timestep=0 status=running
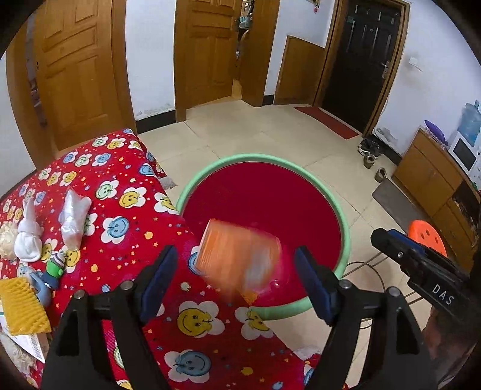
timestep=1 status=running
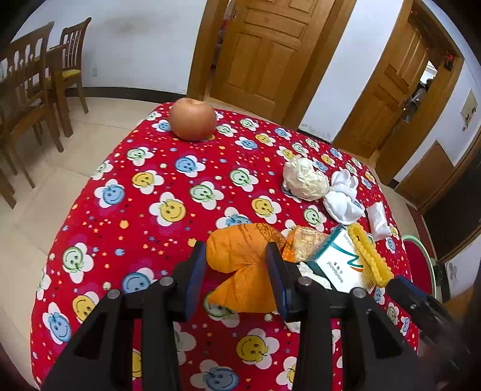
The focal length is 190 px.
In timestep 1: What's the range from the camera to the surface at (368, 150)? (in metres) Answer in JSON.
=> {"estimate_m": 1.81}
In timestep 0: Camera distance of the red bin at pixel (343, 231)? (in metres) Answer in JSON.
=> {"estimate_m": 0.22}
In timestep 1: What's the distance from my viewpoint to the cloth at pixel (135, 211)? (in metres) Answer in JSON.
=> {"estimate_m": 0.17}
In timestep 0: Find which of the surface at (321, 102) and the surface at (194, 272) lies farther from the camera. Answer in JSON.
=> {"estimate": "surface at (321, 102)"}
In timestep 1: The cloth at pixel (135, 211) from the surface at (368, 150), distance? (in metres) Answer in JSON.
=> {"estimate_m": 2.44}
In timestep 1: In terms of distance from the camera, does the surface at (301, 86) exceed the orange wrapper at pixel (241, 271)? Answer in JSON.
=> {"estimate": true}
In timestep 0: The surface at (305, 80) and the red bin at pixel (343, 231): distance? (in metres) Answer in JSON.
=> {"estimate_m": 2.38}
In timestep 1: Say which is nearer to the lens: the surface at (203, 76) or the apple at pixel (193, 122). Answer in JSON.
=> {"estimate": "apple at pixel (193, 122)"}
